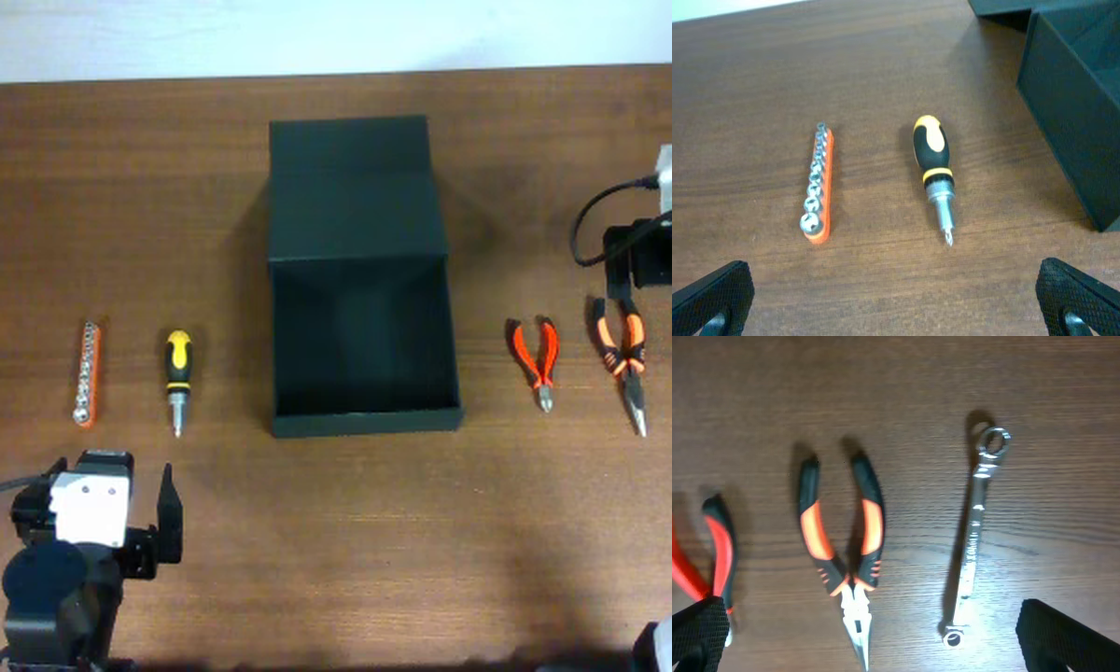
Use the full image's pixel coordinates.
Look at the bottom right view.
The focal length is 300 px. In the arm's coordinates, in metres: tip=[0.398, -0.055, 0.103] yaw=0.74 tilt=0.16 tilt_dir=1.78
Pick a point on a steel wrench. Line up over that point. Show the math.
Steel wrench: pixel (976, 524)
Where the gripper would land: (859, 507)
Offset right in the image ≈ 0.078 m
Offset up in the image ≈ -0.011 m
Image right, in the arm's axes = (cos(yaw), sin(yaw)) = (cos(0.74), sin(0.74)) = (0.738, 0.674)
Image up, in the arm's axes = (-sin(yaw), cos(yaw)) = (-0.674, 0.738)
Move = offset right × image right + offset up × image up = 0.078 × (0.738, 0.674) + (-0.011) × (-0.674, 0.738) = (0.065, 0.044) m
Goal = tip + move = (0.398, -0.055) + (0.065, 0.044) = (0.463, -0.011) m
Length of the move = √(0.065² + 0.044²) = 0.078 m
Lined up already (within 0.02 m)? 0.078 ≥ 0.02, so no
